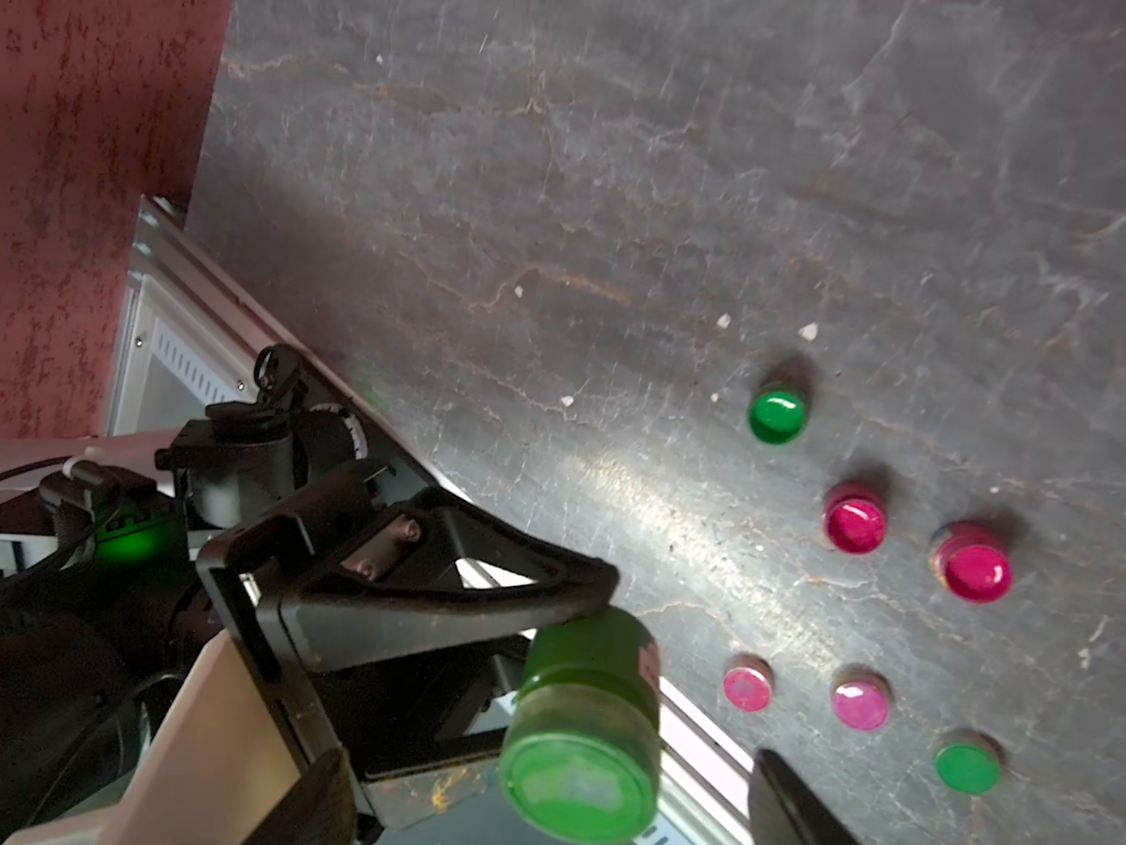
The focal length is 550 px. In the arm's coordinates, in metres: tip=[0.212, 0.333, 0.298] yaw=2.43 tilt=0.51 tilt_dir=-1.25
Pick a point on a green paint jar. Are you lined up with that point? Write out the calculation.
Green paint jar: at (582, 739)
Going straight down, the gripper lands at: (585, 743)
Error right in the image ≈ -0.001 m
Error up in the image ≈ 0.001 m
Image right, in the arm's axes = (cos(yaw), sin(yaw)) = (cos(2.43), sin(2.43)) = (-0.757, 0.653)
Image up, in the arm's axes = (-sin(yaw), cos(yaw)) = (-0.653, -0.757)
Move = error right × image right + error up × image up = -0.001 × (-0.757, 0.653) + 0.001 × (-0.653, -0.757) = (0.000, -0.001) m
New position = tip + move = (0.212, 0.333) + (0.000, -0.001) = (0.212, 0.332) m
Length of the move = √(0.000² + (-0.001)²) = 0.001 m
Lined up (within 0.02 m)? 0.001 < 0.02, so yes
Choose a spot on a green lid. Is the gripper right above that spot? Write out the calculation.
Green lid: at (777, 414)
Going straight down, the gripper lands at: (585, 743)
Error right in the image ≈ 0.014 m
Error up in the image ≈ 0.039 m
Image right, in the arm's axes = (cos(yaw), sin(yaw)) = (cos(2.43), sin(2.43)) = (-0.757, 0.653)
Image up, in the arm's axes = (-sin(yaw), cos(yaw)) = (-0.653, -0.757)
Move = error right × image right + error up × image up = 0.014 × (-0.757, 0.653) + 0.039 × (-0.653, -0.757) = (-0.036, -0.020) m
New position = tip + move = (0.212, 0.333) + (-0.036, -0.020) = (0.176, 0.313) m
Length of the move = √((-0.036)² + (-0.020)²) = 0.041 m
Lined up (within 0.02 m)? 0.041 ≥ 0.02, so no
